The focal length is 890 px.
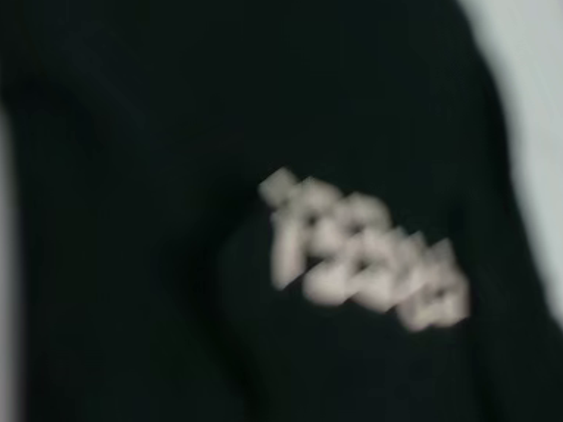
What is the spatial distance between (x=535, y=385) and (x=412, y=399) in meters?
0.162

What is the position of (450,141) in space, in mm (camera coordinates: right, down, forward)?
(110, -45, 590)

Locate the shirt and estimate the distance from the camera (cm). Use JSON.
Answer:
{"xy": [259, 202], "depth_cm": 36.8}

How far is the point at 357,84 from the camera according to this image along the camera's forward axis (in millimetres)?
503

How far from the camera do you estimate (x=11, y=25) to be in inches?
11.13

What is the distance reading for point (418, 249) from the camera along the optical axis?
0.484 meters

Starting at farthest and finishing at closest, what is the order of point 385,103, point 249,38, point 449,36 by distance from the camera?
1. point 449,36
2. point 385,103
3. point 249,38

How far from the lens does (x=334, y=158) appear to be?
0.443m

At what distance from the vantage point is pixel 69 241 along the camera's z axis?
27.1 centimetres

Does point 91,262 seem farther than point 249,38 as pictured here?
No

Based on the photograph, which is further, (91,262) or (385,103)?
(385,103)

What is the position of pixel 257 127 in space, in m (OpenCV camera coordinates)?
(-0.010, -0.037, 0.393)

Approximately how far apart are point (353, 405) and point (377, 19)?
0.916 ft

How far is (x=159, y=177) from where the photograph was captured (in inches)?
12.51

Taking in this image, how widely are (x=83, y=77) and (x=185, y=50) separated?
73 millimetres

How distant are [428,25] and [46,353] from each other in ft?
1.505

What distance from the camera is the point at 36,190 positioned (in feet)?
0.875

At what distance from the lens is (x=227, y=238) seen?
1.114ft
